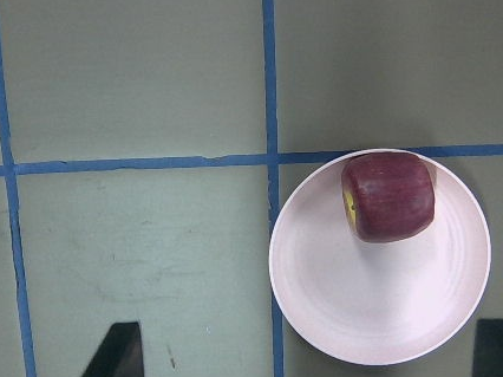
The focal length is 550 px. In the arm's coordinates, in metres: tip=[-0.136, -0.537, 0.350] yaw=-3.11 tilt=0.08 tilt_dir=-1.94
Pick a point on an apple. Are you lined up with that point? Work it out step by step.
Apple: pixel (387, 186)
Spot straight below the gripper: (277, 191)
Error right in the image ≈ 0.084 m
Error up in the image ≈ 0.011 m
Image right, in the arm's axes = (cos(yaw), sin(yaw)) = (cos(-3.11), sin(-3.11)) = (-1.000, -0.032)
Image up, in the arm's axes = (-sin(yaw), cos(yaw)) = (0.032, -1.000)
Move = error right × image right + error up × image up = 0.084 × (-1.000, -0.032) + 0.011 × (0.032, -1.000) = (-0.084, -0.014) m
Target = tip + move = (-0.136, -0.537) + (-0.084, -0.014) = (-0.220, -0.551) m
Length of the move = √((-0.084)² + (-0.014)²) = 0.085 m
Lined up (within 0.02 m)? 0.085 ≥ 0.02, so no
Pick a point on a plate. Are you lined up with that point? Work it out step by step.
Plate: pixel (366, 303)
Spot straight below the gripper: (277, 191)
Error right in the image ≈ 0.083 m
Error up in the image ≈ -0.109 m
Image right, in the arm's axes = (cos(yaw), sin(yaw)) = (cos(-3.11), sin(-3.11)) = (-1.000, -0.032)
Image up, in the arm's axes = (-sin(yaw), cos(yaw)) = (0.032, -1.000)
Move = error right × image right + error up × image up = 0.083 × (-1.000, -0.032) + (-0.109) × (0.032, -1.000) = (-0.086, 0.106) m
Target = tip + move = (-0.136, -0.537) + (-0.086, 0.106) = (-0.222, -0.431) m
Length of the move = √((-0.086)² + 0.106²) = 0.136 m
Lined up (within 0.02 m)? 0.136 ≥ 0.02, so no
